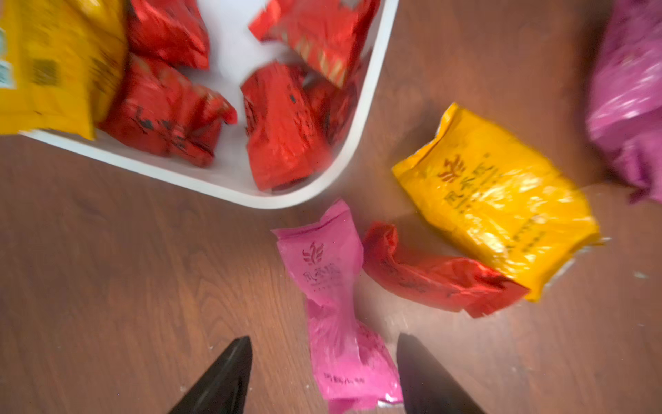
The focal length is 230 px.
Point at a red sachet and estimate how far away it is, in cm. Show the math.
Pixel: (288, 147)
Opposite edges: (259, 69), (297, 179)
Span in the image = sqrt((297 - 259)**2 + (179 - 69)**2) = 116 px
Physical span ~ 7.4 cm
Depth = focal length * physical span / span in the image = 230 * 7.4 / 116 = 14.7 cm
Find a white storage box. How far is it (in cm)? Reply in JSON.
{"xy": [240, 53], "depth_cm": 18.8}
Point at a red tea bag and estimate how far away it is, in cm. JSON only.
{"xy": [166, 30], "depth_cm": 15.3}
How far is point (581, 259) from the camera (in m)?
0.158
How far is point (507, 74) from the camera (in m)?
0.161
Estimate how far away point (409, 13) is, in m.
0.169
